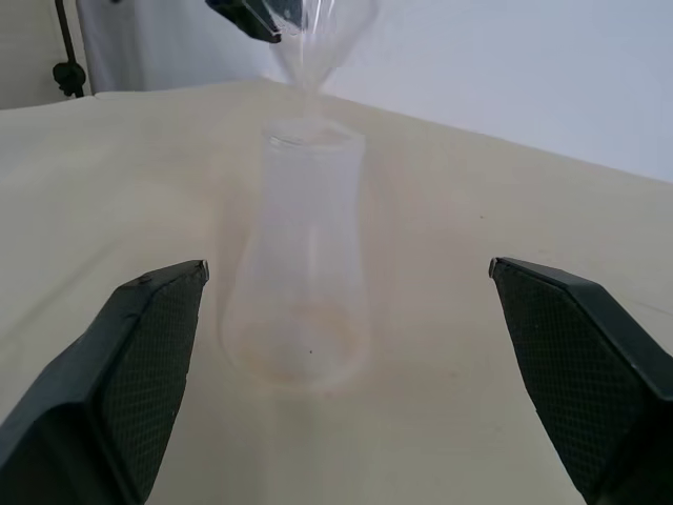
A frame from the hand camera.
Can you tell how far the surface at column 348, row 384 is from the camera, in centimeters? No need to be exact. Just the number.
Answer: 21
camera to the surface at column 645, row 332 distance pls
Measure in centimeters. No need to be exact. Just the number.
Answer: 6
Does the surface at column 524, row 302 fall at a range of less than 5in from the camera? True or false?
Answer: true
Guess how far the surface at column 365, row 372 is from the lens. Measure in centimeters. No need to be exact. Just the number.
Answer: 21
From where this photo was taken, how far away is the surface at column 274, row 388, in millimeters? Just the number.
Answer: 201
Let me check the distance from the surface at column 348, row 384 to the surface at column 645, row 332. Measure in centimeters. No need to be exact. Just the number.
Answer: 16
